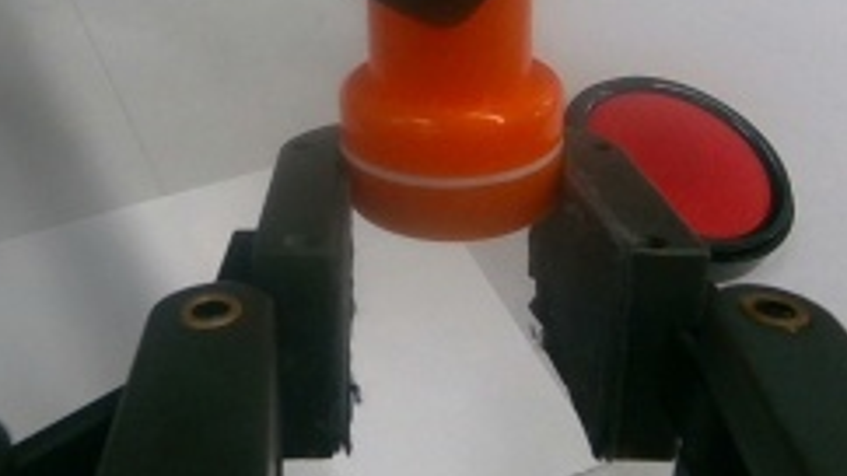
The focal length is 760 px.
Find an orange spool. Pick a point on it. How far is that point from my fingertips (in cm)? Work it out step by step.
Where the fingertips would meet: pixel (437, 190), depth ≈ 11.2 cm
Orange spool: pixel (453, 99), depth ≈ 7.8 cm
Ahead = object depth − fingertip depth = 7.8 − 11.2 = -3.4 cm
Right of the fingertips ≈ -0.1 cm
Down from the fingertips ≈ -1.1 cm
Total distance = √(ahead² + right² + down²) = √((-3.4)² + (-0.1)² + (-1.1)²) = 3.6 cm
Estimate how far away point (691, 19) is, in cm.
28.9
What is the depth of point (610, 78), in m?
0.26
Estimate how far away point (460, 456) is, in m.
0.16
